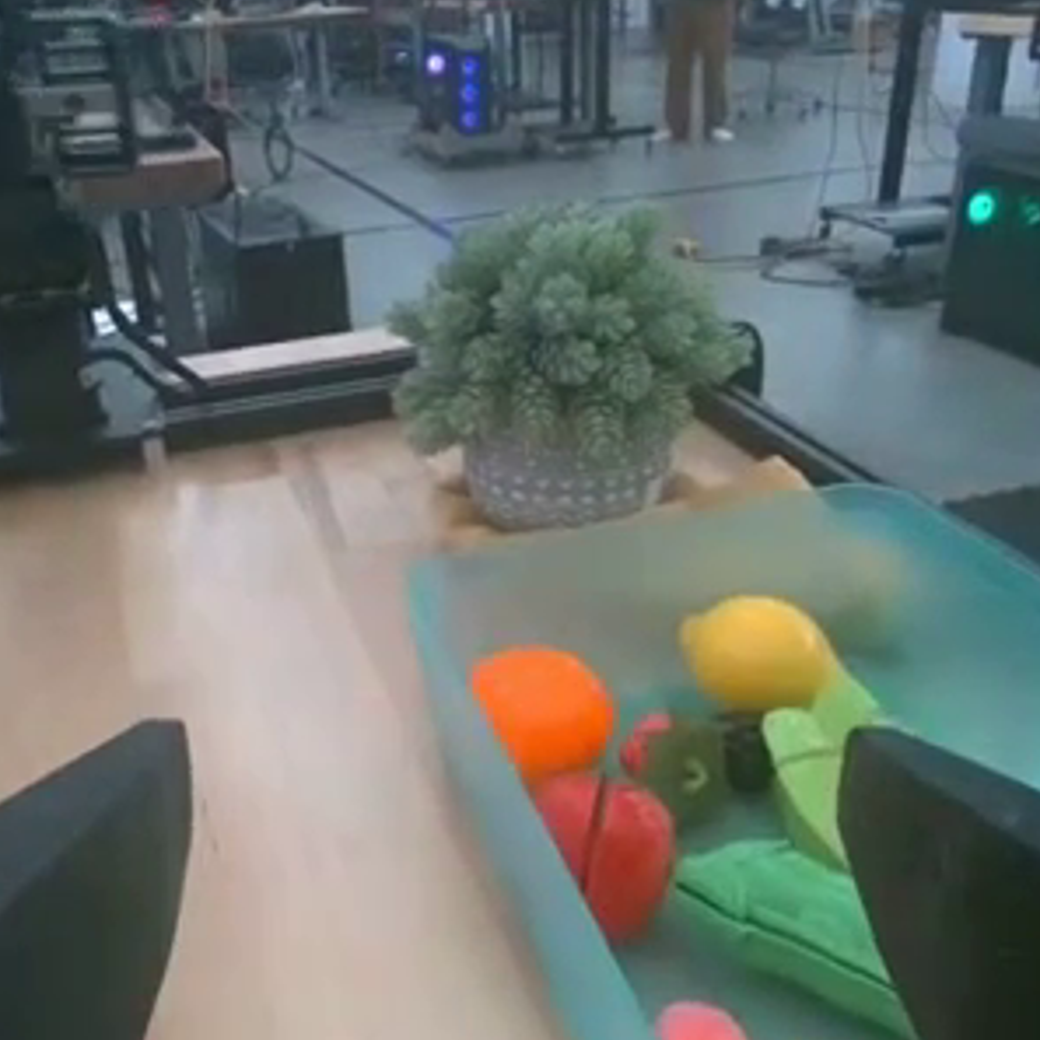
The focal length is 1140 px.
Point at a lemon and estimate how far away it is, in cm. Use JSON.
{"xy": [754, 649], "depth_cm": 38.4}
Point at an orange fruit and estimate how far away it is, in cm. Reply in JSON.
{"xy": [544, 702], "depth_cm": 36.6}
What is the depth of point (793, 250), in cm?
451.0
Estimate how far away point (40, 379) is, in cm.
64.9
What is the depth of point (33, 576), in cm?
55.3
